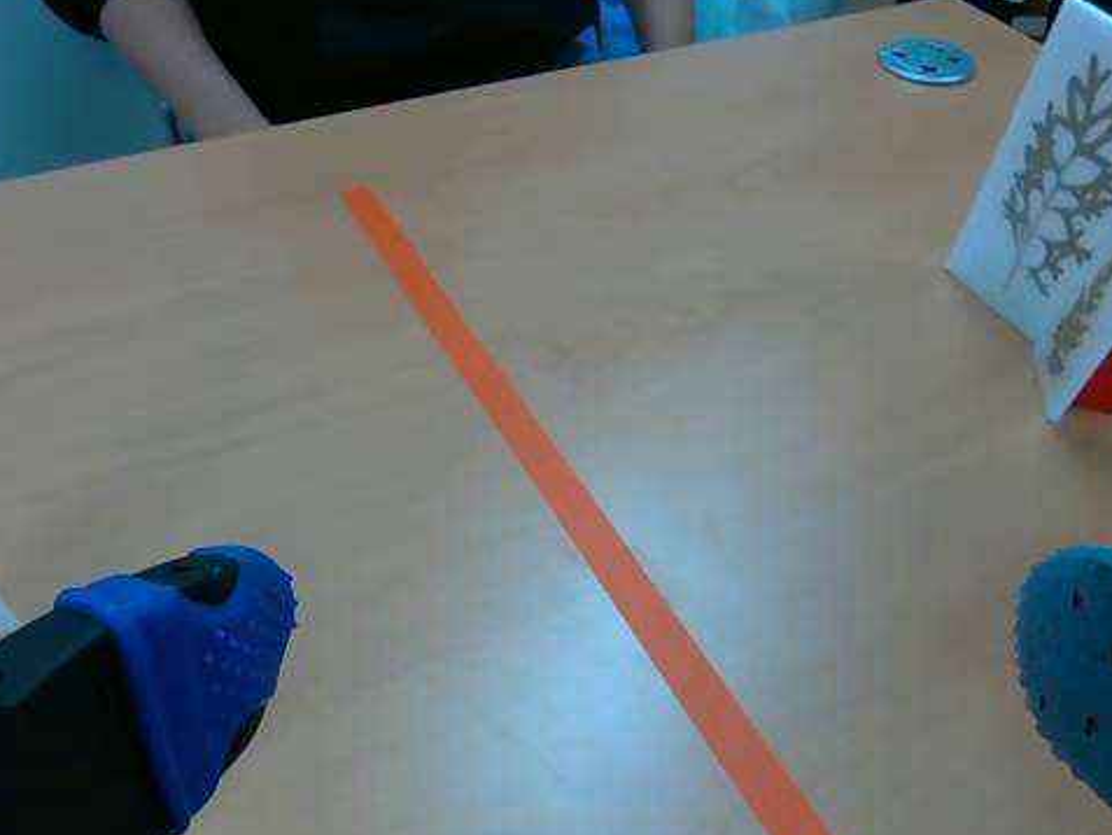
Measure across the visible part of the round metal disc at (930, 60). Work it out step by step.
True size ~ 7.4 cm
Edge pixels: (877, 55), (975, 65)
Apparent size = sqrt((975 - 877)**2 + (65 - 55)**2) = 99 px
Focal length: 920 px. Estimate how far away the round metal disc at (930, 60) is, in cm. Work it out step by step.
Depth = focal length * true size / apparent size = 920 * 7.4 / 99 = 68.8 cm
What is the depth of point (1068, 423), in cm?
45.3
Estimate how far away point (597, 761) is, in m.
0.333
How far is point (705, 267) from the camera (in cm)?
51.6
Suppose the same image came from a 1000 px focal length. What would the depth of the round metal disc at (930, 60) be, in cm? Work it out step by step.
Depth = focal length * true size / apparent size = 1000 * 7.4 / 99 = 74.7 cm
